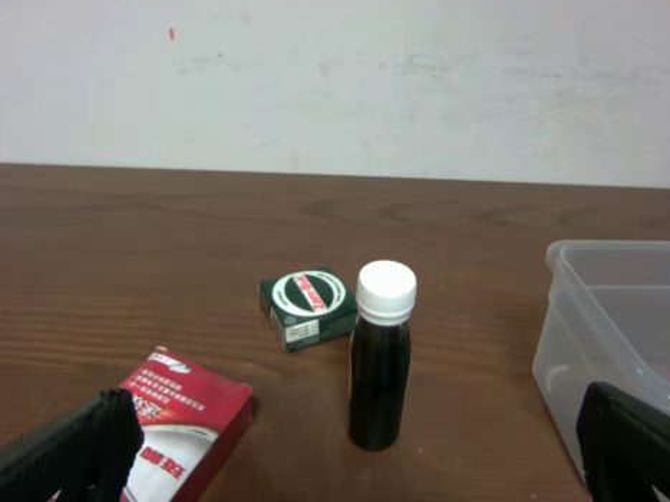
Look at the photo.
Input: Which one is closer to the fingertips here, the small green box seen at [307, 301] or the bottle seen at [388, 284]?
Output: The bottle
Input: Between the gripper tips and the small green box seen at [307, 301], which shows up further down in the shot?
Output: The gripper tips
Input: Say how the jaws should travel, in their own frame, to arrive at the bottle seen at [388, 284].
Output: Right: 2.0 cm, down: 4.6 cm, forward: 12.7 cm
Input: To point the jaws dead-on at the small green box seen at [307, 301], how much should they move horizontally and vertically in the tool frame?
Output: Left: 3.0 cm, down: 12.0 cm
